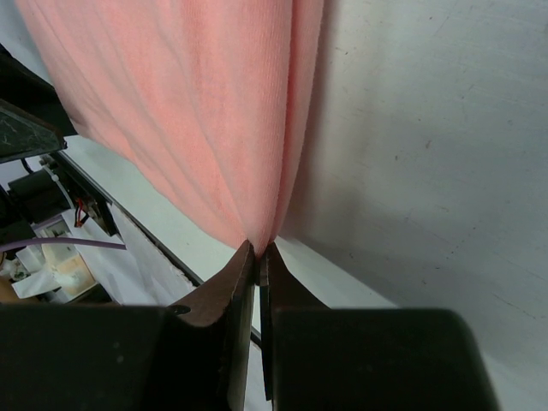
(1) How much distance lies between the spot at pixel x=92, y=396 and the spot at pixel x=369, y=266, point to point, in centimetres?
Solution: 11.5cm
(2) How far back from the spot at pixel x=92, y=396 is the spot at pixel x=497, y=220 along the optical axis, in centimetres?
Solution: 5.9cm
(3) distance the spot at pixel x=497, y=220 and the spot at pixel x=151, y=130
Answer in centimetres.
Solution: 16.7cm
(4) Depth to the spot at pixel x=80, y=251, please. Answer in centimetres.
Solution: 84.8cm
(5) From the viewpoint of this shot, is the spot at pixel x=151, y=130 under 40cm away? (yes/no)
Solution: yes
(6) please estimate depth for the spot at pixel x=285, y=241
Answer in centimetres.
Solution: 16.3cm
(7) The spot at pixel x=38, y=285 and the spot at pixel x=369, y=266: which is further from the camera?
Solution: the spot at pixel x=38, y=285
